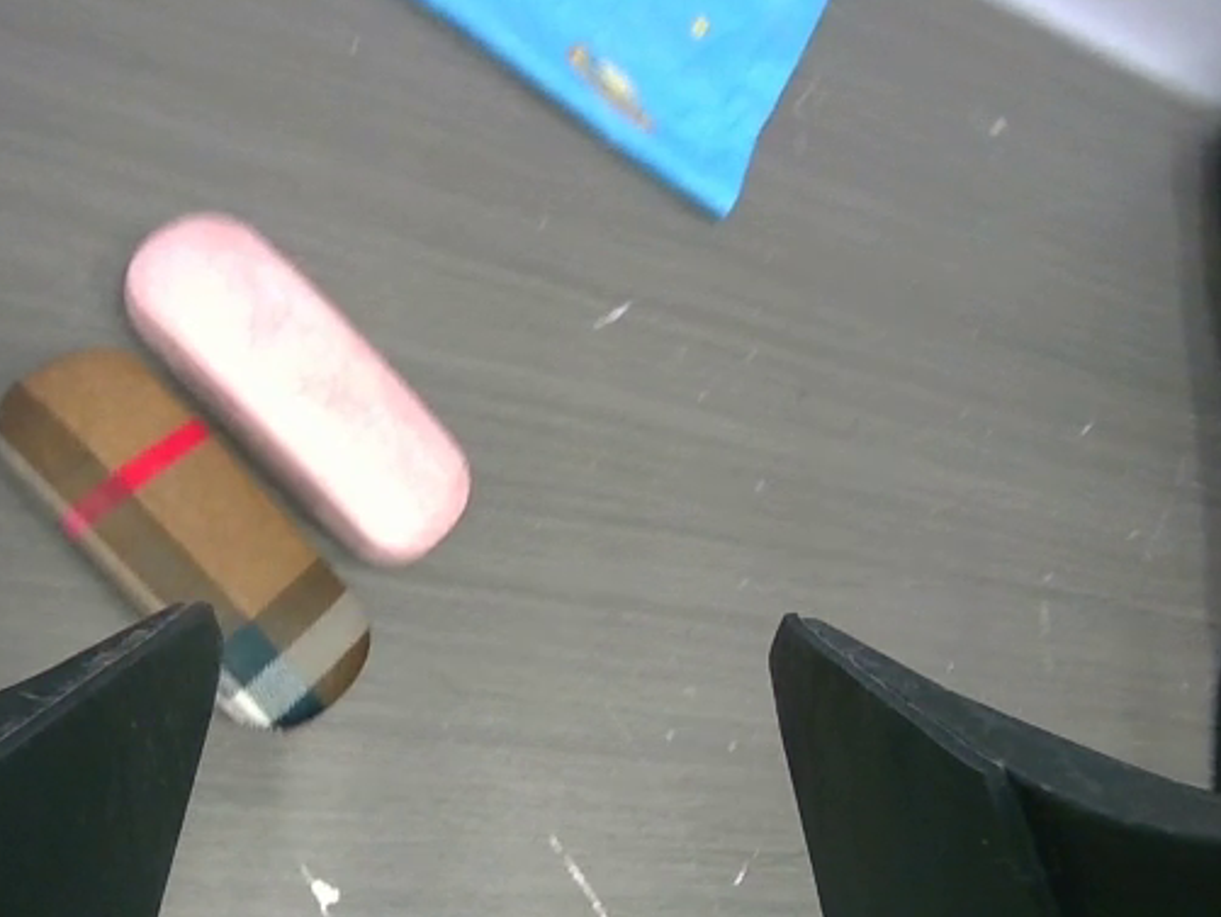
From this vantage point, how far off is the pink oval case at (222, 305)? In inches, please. 14.0 inches
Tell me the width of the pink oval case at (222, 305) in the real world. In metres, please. 0.062 metres
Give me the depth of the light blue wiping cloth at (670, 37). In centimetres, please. 51.7 centimetres
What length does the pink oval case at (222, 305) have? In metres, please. 0.158 metres
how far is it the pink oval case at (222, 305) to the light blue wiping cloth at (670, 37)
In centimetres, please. 31.3 centimetres
